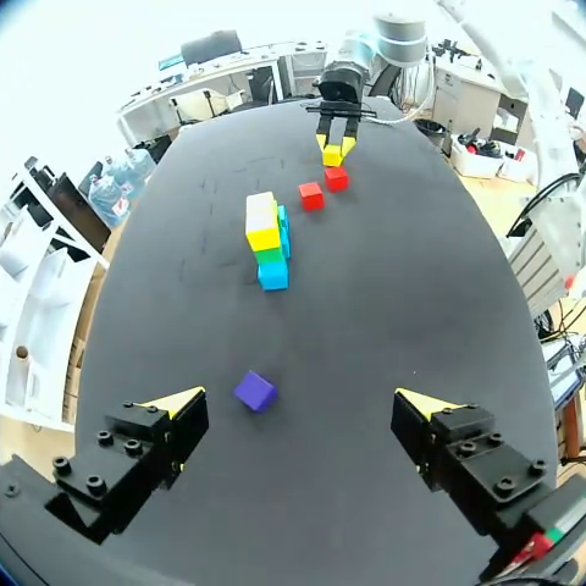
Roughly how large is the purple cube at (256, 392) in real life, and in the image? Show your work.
Actual size: about 3.5 cm
Endpoints: (240, 380), (269, 402)
Size in the image = sqrt((269 - 240)^2 + (402 - 380)^2) = 36 px
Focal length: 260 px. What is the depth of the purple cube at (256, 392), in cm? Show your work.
Distance from the camera = focal length * actual size / size in the image = 260 * 3.5 / 36 = 25.3 cm
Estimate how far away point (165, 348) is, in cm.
29.9
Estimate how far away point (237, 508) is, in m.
0.20
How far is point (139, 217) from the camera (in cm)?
44.8
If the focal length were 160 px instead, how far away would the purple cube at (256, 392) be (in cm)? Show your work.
Distance from the camera = focal length * actual size / size in the image = 160 * 3.5 / 36 = 15.6 cm
